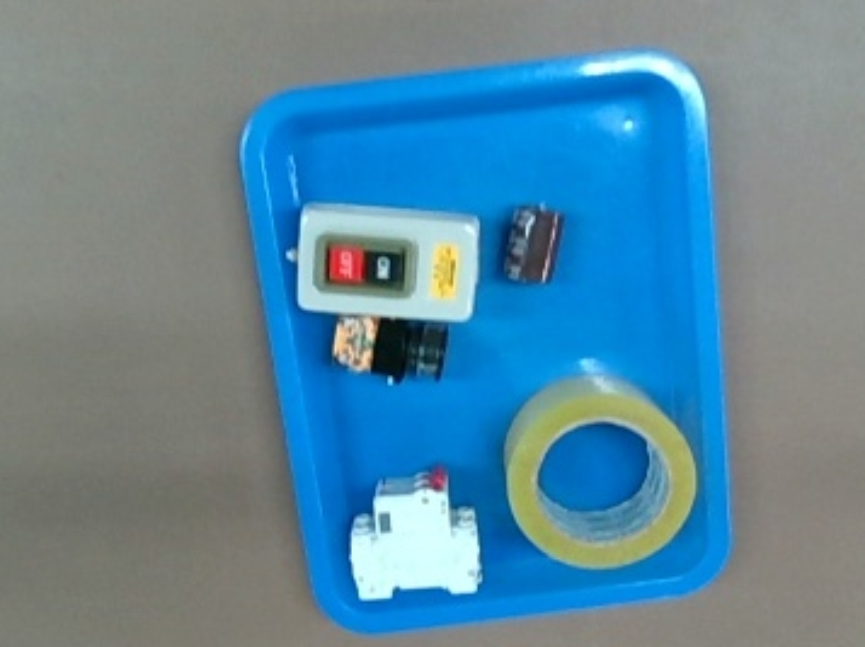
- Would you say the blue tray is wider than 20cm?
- yes
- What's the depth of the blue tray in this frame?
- approximately 55.9cm
